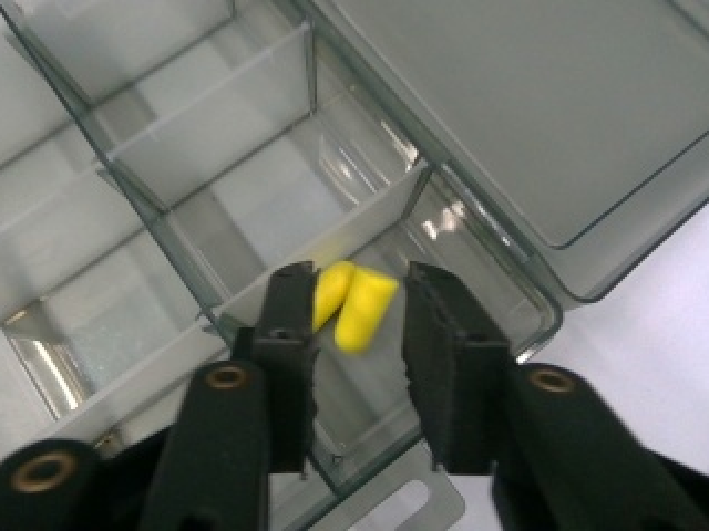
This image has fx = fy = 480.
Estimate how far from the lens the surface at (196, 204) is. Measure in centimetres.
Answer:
15 cm.
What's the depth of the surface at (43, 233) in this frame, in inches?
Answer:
5 in.
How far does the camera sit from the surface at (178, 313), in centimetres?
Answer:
15 cm.
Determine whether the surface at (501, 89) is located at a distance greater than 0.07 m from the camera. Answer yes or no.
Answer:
Yes.
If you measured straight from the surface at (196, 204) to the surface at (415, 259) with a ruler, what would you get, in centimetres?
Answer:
7 cm.
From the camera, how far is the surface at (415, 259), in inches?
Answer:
6 in.
